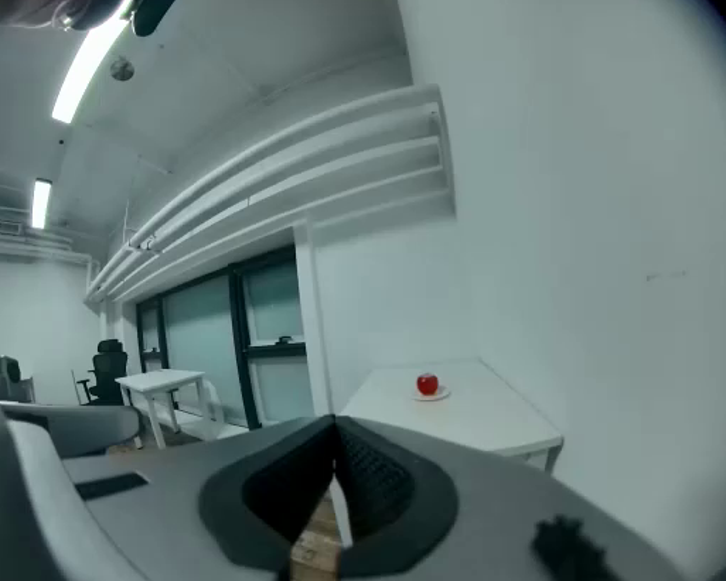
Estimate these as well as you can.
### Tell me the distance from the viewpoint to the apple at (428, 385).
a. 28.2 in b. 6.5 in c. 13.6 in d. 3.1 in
a

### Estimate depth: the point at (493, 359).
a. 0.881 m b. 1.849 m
a

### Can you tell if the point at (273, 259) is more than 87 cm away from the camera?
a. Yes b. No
a

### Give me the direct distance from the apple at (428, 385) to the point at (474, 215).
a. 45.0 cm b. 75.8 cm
b

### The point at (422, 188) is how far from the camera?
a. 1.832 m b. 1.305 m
b

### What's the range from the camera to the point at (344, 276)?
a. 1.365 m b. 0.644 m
a

